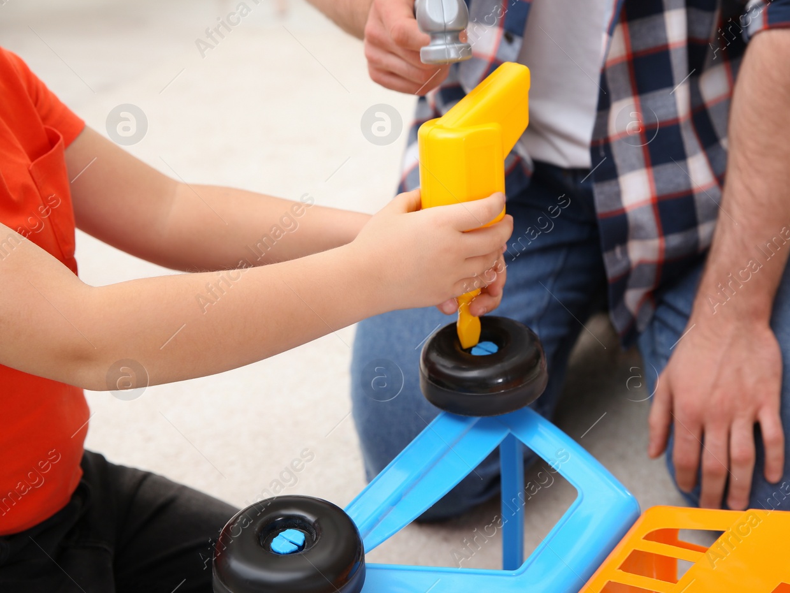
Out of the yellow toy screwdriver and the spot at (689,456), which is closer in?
The yellow toy screwdriver

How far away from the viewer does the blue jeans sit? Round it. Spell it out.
One hundred forty-five centimetres

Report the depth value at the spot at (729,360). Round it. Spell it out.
One hundred twenty-nine centimetres

